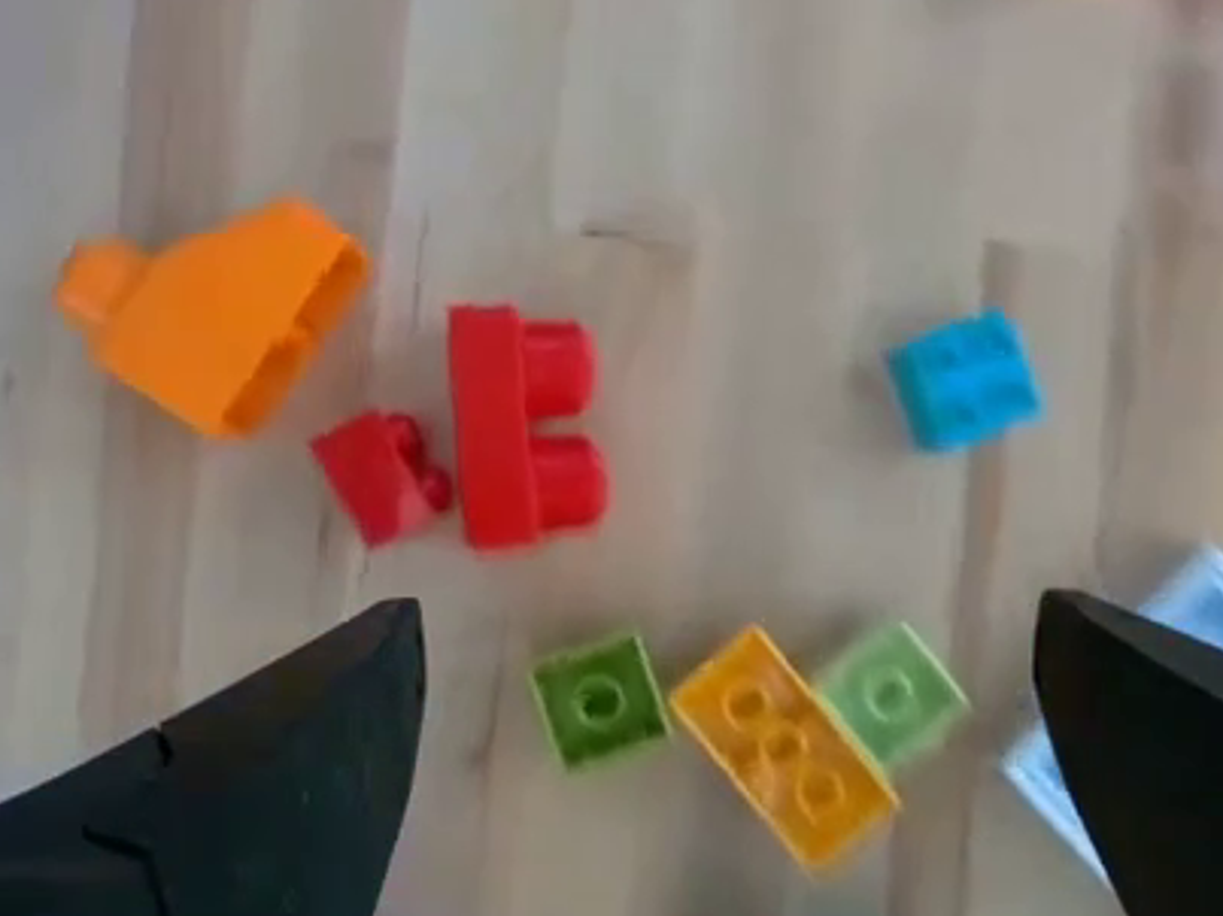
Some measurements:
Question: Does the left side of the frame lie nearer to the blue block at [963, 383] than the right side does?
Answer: no

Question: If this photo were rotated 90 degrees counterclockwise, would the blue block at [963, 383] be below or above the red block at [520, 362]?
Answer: above

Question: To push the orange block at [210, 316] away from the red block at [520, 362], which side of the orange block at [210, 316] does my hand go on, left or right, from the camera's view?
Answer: right

